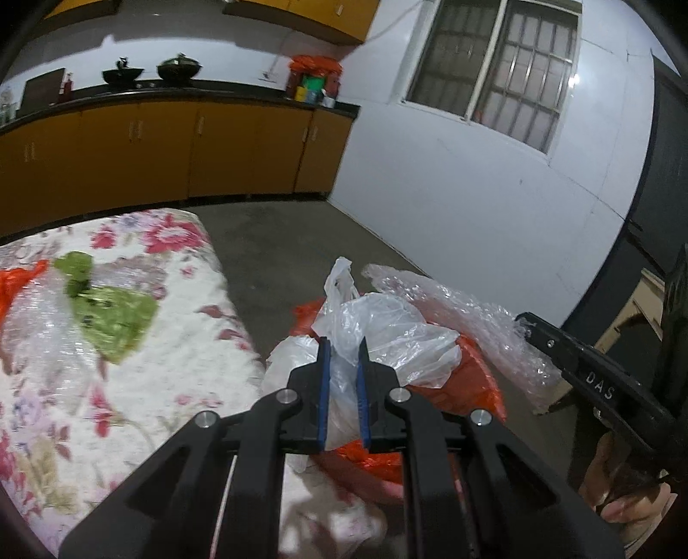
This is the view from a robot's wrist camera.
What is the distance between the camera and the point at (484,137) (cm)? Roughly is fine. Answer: 115 centimeters
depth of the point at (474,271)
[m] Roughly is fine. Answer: 1.37 meters
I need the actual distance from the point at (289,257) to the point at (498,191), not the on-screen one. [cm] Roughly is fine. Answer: 117 centimeters
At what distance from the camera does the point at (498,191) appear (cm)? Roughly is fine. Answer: 117 centimeters
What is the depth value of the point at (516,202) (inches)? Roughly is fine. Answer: 44 inches
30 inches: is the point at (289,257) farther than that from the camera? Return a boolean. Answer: true
